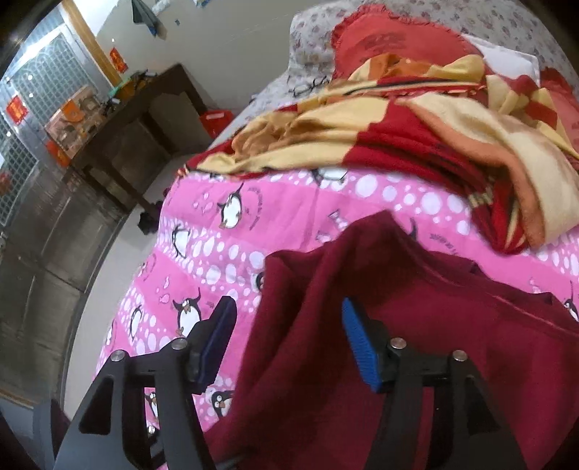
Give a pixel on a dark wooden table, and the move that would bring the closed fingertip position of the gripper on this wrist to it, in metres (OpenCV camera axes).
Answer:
(144, 118), offset (-1.408, -1.238, 1.434)

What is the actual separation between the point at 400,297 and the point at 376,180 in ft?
0.347

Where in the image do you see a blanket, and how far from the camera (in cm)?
(416, 118), 18.2 cm

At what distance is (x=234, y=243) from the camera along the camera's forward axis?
0.758ft

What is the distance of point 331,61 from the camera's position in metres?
0.503

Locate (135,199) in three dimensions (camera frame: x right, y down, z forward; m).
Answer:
(-0.922, -0.259, 1.084)

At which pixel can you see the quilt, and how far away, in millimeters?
(289,217), 206 millimeters

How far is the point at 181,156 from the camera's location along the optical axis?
6.010 ft

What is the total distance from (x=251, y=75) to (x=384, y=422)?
1408mm

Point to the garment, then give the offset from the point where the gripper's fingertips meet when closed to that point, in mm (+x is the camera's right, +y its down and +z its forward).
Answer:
[416, 326], offset (83, 19, -5)

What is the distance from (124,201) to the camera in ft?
5.318

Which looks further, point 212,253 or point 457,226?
point 212,253

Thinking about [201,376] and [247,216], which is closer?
[201,376]

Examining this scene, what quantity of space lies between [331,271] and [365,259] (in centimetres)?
2.6

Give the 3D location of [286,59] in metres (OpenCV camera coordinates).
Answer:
(-0.019, -0.921, 0.837)

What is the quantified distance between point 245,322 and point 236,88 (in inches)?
55.75

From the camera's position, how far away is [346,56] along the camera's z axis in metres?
0.402

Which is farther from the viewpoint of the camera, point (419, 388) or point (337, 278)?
point (337, 278)

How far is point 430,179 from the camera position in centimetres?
16.8

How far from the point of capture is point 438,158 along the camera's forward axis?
155mm

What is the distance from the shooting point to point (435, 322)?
12.0cm
